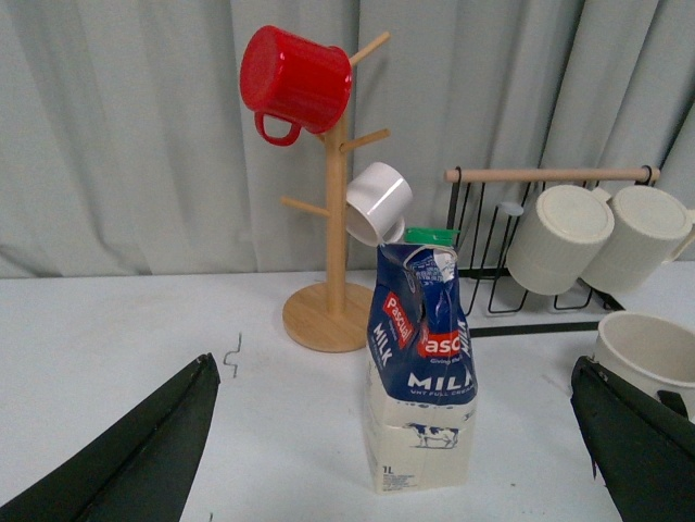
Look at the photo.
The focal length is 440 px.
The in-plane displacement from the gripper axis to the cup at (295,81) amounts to 4.8 cm to the left and 2.7 cm up.
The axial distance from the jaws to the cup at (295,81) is 28.5 cm.
